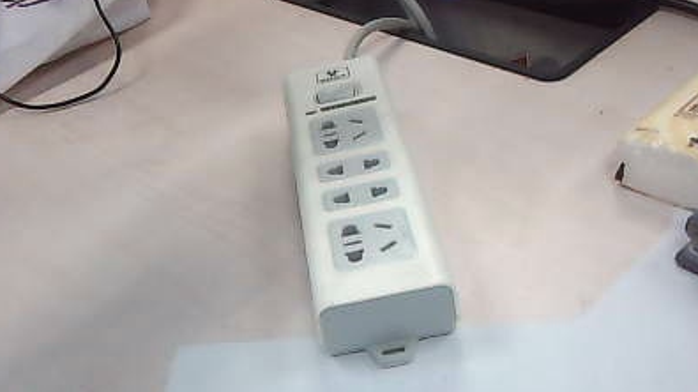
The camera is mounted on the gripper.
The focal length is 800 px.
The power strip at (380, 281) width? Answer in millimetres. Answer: Maybe 52 mm.
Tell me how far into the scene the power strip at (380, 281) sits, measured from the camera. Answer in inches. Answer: The camera is 12.4 in from the power strip at (380, 281).
